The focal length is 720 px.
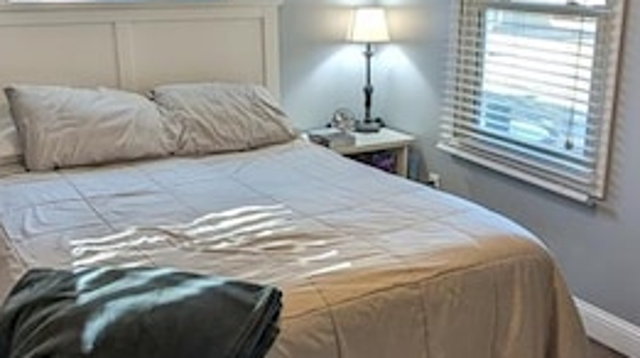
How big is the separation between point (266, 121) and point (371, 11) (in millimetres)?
934

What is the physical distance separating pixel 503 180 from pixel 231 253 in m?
1.71

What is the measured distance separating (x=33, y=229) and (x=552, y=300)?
1.59 m

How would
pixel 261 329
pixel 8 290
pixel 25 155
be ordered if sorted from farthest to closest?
pixel 25 155
pixel 8 290
pixel 261 329

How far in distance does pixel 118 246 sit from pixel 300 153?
4.00ft

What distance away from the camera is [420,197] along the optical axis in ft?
8.01

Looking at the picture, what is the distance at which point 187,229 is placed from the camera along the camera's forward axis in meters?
2.22

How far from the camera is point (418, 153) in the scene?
3855 millimetres

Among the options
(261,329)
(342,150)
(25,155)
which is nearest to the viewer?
(261,329)

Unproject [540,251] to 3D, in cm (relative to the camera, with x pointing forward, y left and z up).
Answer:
(210, -66, -22)

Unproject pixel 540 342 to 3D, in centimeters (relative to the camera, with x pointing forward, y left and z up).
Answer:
(210, -67, -49)

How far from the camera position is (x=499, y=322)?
202 cm

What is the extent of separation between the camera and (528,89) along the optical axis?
3.08 m

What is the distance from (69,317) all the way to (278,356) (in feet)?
1.54

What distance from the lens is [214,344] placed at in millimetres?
1562

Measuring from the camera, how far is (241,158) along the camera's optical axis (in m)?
3.10

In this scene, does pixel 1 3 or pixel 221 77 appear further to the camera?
pixel 221 77

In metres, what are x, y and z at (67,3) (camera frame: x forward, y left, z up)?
(3.17, 1.08, 0.76)

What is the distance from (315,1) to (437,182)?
3.83 feet

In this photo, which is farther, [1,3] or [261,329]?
[1,3]

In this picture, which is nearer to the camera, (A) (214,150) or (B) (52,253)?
(B) (52,253)

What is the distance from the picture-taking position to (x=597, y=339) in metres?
2.90

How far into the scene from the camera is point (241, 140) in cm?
321
